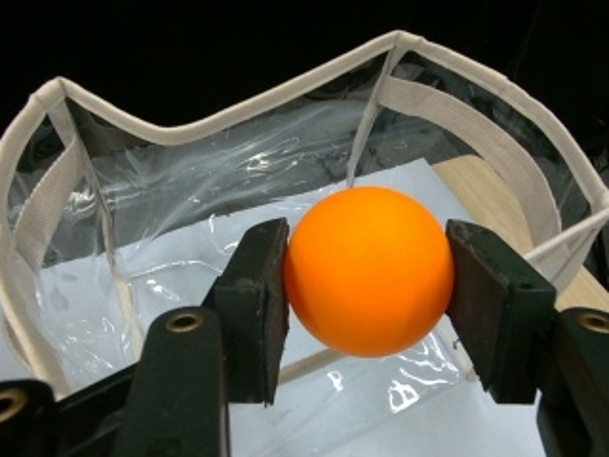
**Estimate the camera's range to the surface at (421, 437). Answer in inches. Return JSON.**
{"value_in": 12.3}

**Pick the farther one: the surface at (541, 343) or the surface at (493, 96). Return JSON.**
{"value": "surface at (493, 96)"}

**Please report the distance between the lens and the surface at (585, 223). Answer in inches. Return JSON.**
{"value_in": 6.9}

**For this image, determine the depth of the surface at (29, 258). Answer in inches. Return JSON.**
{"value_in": 8.2}

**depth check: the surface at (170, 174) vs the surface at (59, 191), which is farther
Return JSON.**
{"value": "surface at (170, 174)"}

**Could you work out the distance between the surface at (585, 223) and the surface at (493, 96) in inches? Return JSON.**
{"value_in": 4.6}

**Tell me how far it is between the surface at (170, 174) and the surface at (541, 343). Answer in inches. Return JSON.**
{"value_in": 10.5}

